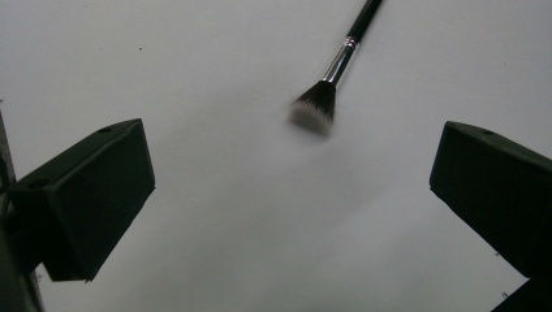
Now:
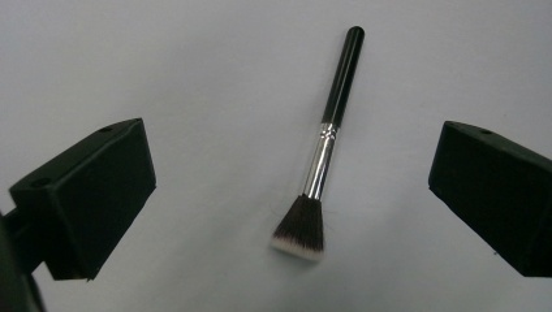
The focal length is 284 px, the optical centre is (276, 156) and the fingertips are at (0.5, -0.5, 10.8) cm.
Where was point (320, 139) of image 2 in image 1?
[343, 46]
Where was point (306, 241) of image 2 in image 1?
[320, 104]
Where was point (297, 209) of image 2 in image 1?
[314, 83]
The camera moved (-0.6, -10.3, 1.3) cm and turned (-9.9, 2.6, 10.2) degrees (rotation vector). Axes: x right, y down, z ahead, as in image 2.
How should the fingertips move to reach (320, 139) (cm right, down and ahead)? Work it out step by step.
In image 1: (343, 46)
Lens distortion: small
Without the rotation = (343, 46) rotated by (9.9, -2.6, -10.2) degrees = (308, -24)
Shift in y = -24 − 139 = -163 px
Pixels from centre = -24 − 156 = -180 px
Depth = (focal length × move down − pixels from centre × move ahead) / shift = (284 × (-10.3) − (-180) × 1.3) / (-163) = (-2925.2 − (-234)) / (-163) = -2691.2 / (-163) = 16.5 cm
Right of the camera = (x − centre x) × depth / focal length = (320 − 276) × 16.5 / 284 = 2.6 cm
Down from the camera = (y − centre y) × depth / focal length = (139 − 156) × 16.5 / 284 = -1.0 cm
Offset = (right, down, depth) − fingertips = (2.6, -1.0, 16.5) − (0.5, -0.5, 10.8) = (2.1, -0.5, 5.7) cm
Between the fingers? no
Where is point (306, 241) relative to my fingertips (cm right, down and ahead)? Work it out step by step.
In image 1: (320, 104)
Lens distortion: small
Without the rotation = (320, 104) rotated by (9.9, -2.6, -10.2) degrees = (294, 45)
Shift in y = 45 − 241 = -196 px
Pixels from centre = 45 − 156 = -111 px
Depth = (focal length × move down − pixels from centre × move ahead) / shift = (284 × (-10.3) − (-111) × 1.3) / (-196) = (-2925.2 − (-144.3)) / (-196) = -2780.9 / (-196) = 14.2 cm
Right of the camera = (x − centre x) × depth / focal length = (306 − 276) × 14.2 / 284 = 1.5 cm
Down from the camera = (y − centre y) × depth / focal length = (241 − 156) × 14.2 / 284 = 4.2 cm
Offset = (right, down, depth) − fingertips = (1.5, 4.2, 14.2) − (0.5, -0.5, 10.8) = (1.0, 4.7, 3.4) cm
Between the fingers? no
